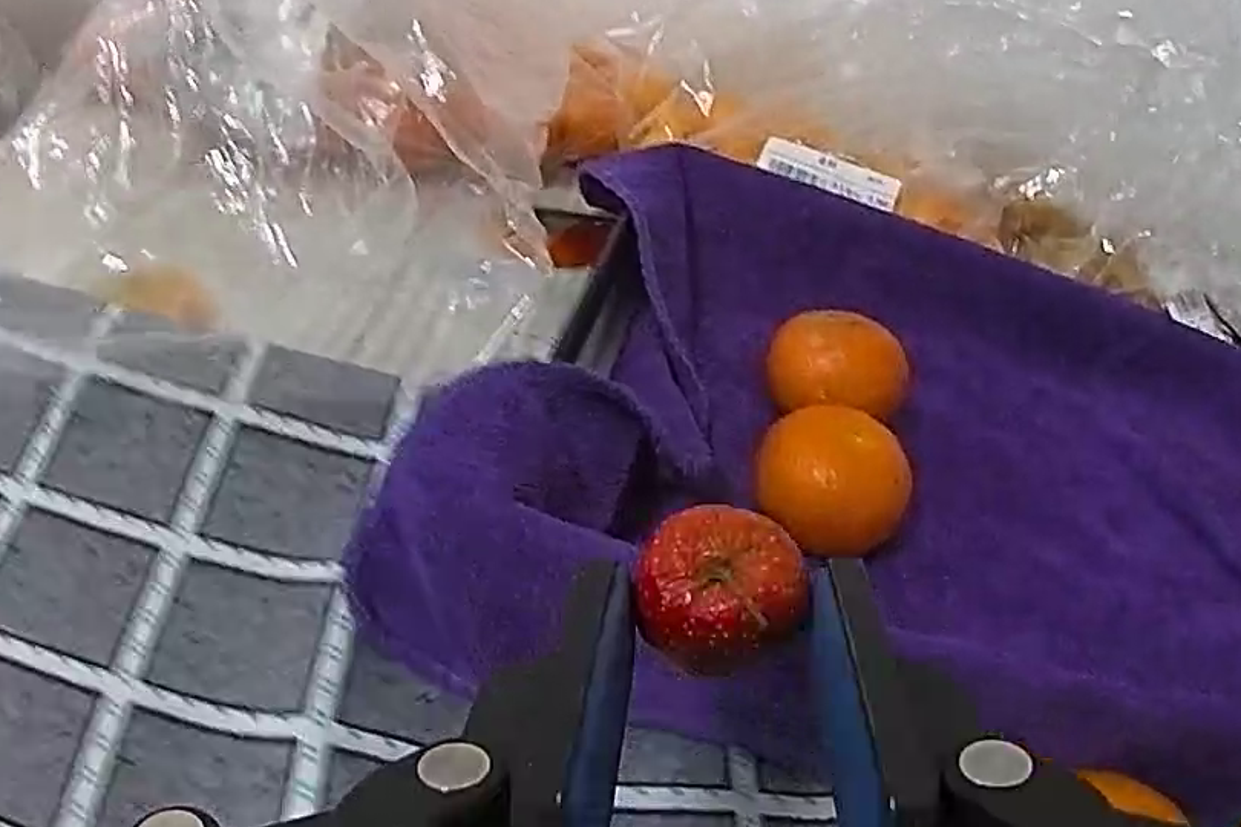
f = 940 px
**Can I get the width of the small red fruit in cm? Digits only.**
2.1

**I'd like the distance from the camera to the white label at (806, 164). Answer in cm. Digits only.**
37.0

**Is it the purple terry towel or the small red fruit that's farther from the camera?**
purple terry towel

